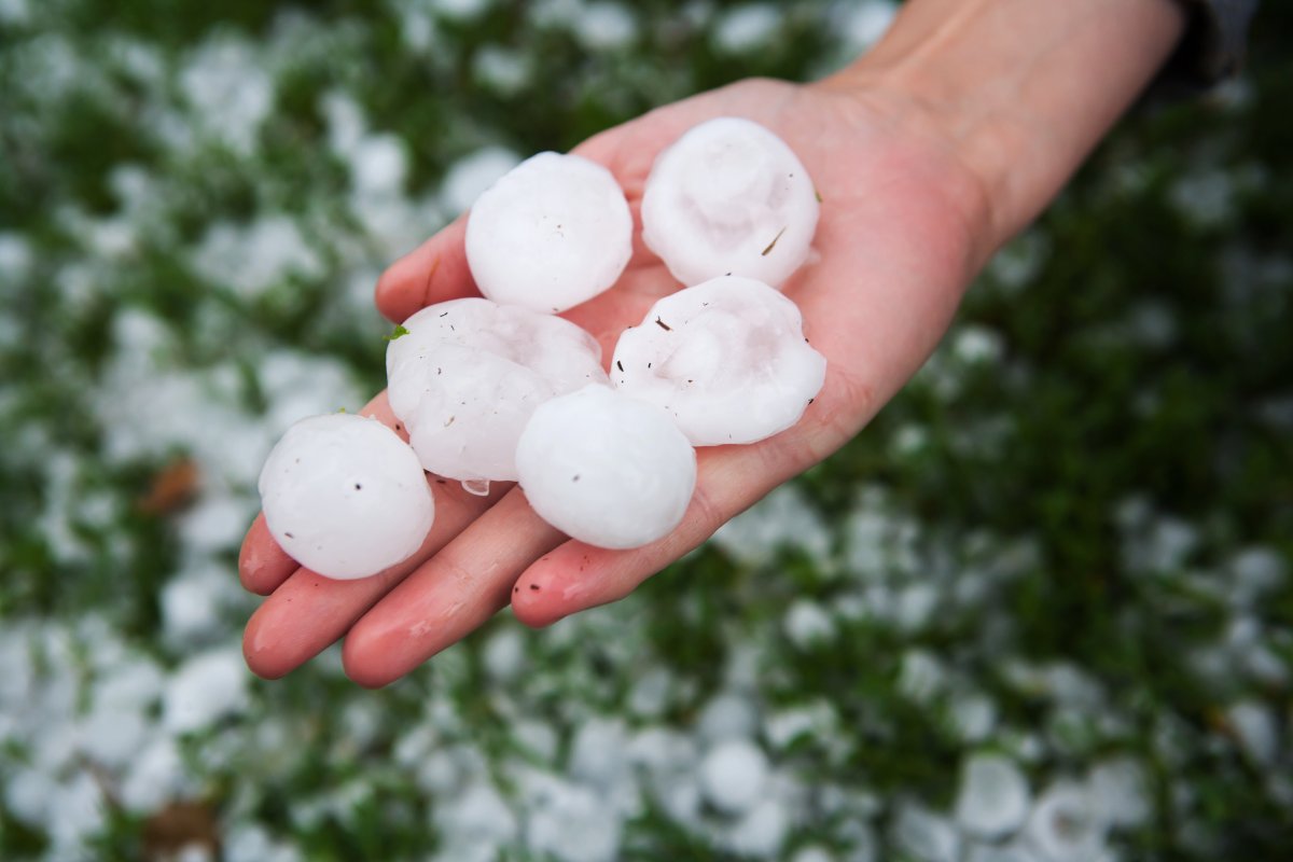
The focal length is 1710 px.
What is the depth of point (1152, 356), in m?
0.444
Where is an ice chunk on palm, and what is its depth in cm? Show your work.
Pixel: (483, 381)
Opposite edges: (402, 420), (586, 332)
Apparent size = √((586 - 402)² + (420 - 332)²) = 204 px
True size ≈ 4.1 cm
Depth = focal length · true size / apparent size = 1710 · 4.1 / 204 = 34.4 cm
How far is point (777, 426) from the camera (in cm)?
33.8
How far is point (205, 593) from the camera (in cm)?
42.6
